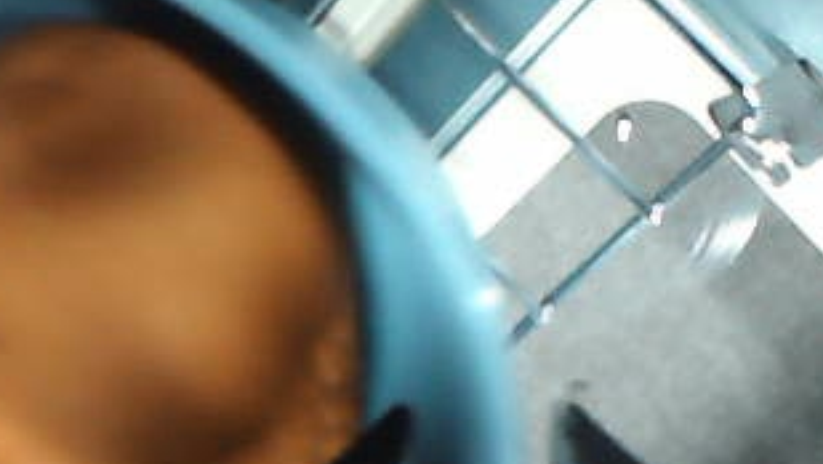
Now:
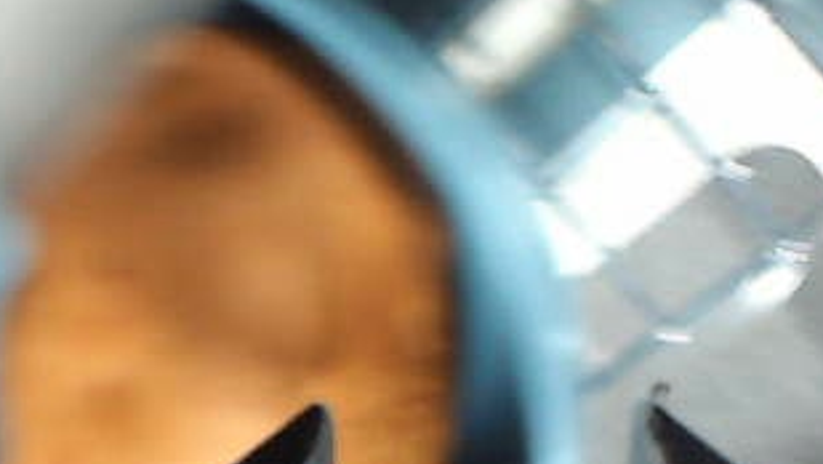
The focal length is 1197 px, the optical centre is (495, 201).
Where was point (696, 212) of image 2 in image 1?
[588, 175]
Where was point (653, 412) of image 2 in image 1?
on the gripper
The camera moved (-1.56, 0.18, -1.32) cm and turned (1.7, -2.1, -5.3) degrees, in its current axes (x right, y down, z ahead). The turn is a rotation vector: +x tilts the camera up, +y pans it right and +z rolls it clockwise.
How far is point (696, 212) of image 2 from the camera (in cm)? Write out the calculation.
Same point in image 1: (588, 175)
Lens distortion: small
With the camera's turn undone = (588, 175) rotated by (-1.7, 2.1, 5.3) degrees = (633, 221)
Parallax in x = 633 − 696 = -63 px
Pixels from centre = 633 − 495 = 138 px
Depth = (focal length × move right − pixels from centre × move ahead) / parallax = (1197 × (-1.56) − 138 × (-1.32)) / (-63) = (-1867.32 − (-182.16)) / (-63) = -1685.16 / (-63) = 26.7 cm
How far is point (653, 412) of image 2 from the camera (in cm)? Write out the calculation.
Same point in image 1: it moves with the camera, so can't triangulate
Estimated depth ≈ 13.1 cm
